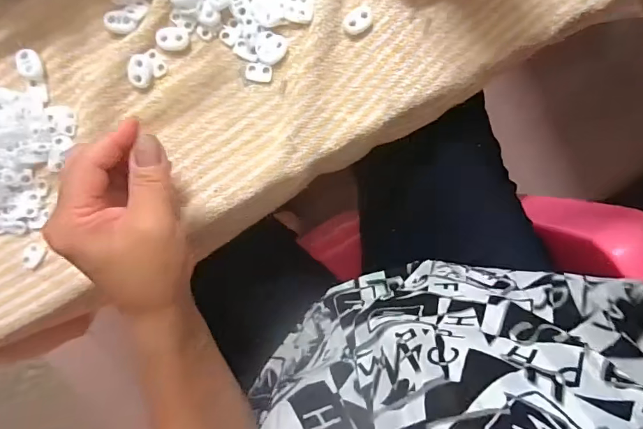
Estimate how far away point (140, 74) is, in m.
0.302
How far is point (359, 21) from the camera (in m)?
0.310
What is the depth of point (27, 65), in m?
0.302
